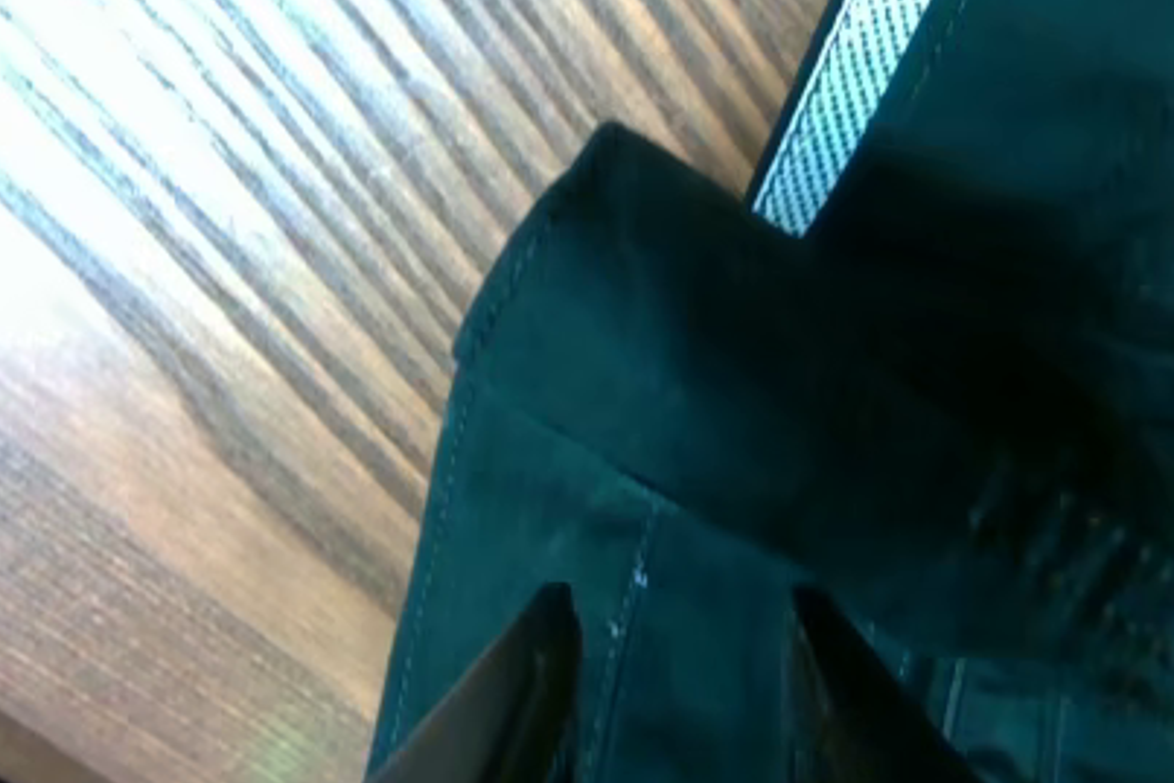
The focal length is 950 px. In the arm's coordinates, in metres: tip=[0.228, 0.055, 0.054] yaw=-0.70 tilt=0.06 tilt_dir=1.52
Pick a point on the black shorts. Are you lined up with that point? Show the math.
Black shorts: at (1155, 356)
Spot straight below the gripper: (695, 402)
Error right in the picture ≈ 0.071 m
Error up in the picture ≈ 0.005 m
Picture right, in the arm's axes = (cos(yaw), sin(yaw)) = (cos(-0.70), sin(-0.70)) = (0.765, -0.644)
Picture up, in the arm's axes = (-sin(yaw), cos(yaw)) = (0.644, 0.765)
Move = error right · picture right + error up · picture up = 0.071 · (0.765, -0.644) + 0.005 · (0.644, 0.765) = (0.058, -0.042) m
New position = tip + move = (0.228, 0.055) + (0.058, -0.042) = (0.286, 0.013) m
Distance to move = √(0.058² + (-0.042)²) = 0.072 m
Lined up (within 0.02 m)? 0.072 ≥ 0.02, so no
